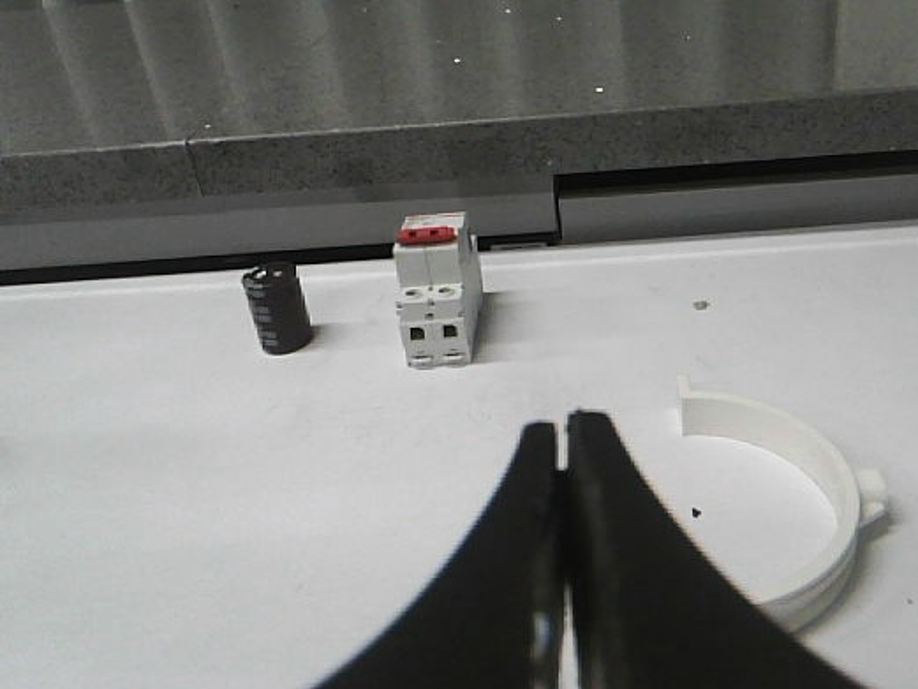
Determine whether the small dark cylinder at x=272, y=286 is within 9 in of the end-effector fingertips. Return a boolean. false
